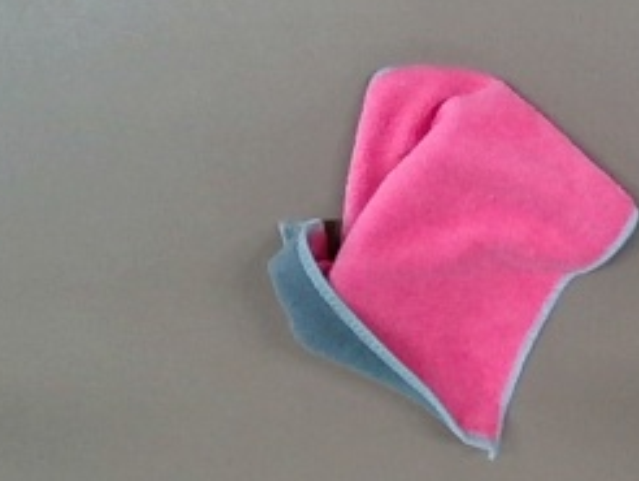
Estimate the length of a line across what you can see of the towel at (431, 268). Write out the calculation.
True size ≈ 16.8 cm
Endpoints: (366, 375), (532, 105)
Size in pixels = √((532 − 366)² + (375 − 105)²) = 317 px
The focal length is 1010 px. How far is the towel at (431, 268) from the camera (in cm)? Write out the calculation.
Distance = focal length × true size ÷ size in pixels = 1010 × 16.8 ÷ 317 = 53.5 cm
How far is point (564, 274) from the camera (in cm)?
55.5
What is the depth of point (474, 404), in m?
0.563
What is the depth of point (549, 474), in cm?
58.5
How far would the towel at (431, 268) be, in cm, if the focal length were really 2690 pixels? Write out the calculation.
Distance = focal length × true size ÷ size in pixels = 2690 × 16.8 ÷ 317 = 142.6 cm
